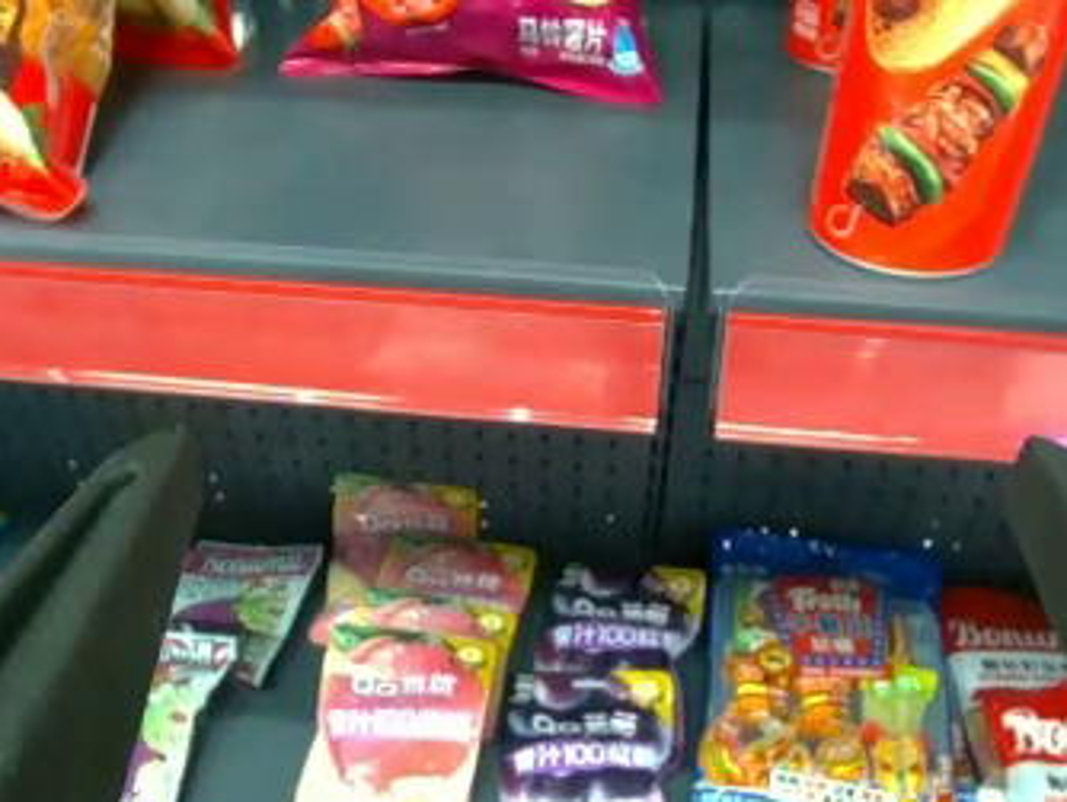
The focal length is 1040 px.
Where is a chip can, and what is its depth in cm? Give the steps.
Position in the image: (963, 23)
Opposite edges: (842, 54), (1045, 113)
Size in pixels = √((1045 − 842)² + (113 − 54)²) = 211 px
Actual size ≈ 6.2 cm
Depth = focal length × actual size ÷ size in pixels = 1040 × 6.2 ÷ 211 = 30.6 cm
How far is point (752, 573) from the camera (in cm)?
74.8
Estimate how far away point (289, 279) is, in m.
0.334
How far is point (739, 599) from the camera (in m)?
0.730
